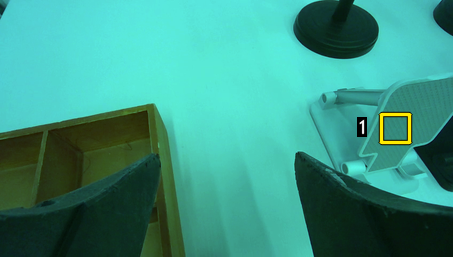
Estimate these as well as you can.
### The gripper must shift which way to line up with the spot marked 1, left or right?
Right

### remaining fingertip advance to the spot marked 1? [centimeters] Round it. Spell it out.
Two centimetres

